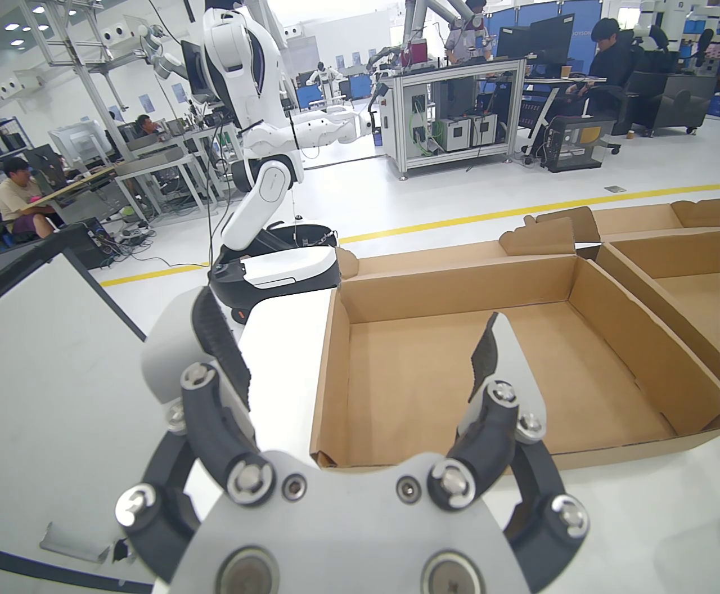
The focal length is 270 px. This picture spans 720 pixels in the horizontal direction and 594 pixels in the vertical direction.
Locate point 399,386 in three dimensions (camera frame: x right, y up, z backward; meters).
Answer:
(0.055, -0.096, -0.302)

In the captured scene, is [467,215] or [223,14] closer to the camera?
[223,14]

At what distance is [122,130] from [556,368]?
4.900 m

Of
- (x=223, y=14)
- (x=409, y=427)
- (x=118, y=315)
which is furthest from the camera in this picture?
(x=223, y=14)

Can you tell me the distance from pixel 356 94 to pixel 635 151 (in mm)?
4203

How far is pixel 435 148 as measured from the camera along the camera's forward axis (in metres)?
2.883

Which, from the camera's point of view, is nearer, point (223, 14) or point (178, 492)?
point (178, 492)

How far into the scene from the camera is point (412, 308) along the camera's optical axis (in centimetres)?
37.6

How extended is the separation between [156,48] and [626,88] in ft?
15.003

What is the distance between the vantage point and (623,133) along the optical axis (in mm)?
2876

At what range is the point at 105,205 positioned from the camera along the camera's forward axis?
3119 mm

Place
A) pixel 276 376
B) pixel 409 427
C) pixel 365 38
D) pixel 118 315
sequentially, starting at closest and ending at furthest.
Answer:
pixel 409 427 → pixel 276 376 → pixel 118 315 → pixel 365 38

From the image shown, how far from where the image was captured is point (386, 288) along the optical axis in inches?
14.48

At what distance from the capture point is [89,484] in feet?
1.153

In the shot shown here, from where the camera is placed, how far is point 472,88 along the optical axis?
2829 millimetres

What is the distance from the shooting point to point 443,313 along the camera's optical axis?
0.376 metres

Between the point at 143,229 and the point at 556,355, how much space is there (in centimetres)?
406.0

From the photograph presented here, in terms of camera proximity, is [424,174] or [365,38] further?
[365,38]

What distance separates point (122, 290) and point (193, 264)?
625 mm

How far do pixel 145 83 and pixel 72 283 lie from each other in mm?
5608

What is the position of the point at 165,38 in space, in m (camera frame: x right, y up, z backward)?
(-2.077, 2.931, -2.719)

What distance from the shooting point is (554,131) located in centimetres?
234.3

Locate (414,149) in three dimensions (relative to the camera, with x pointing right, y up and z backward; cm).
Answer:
(69.8, 165.2, -289.8)
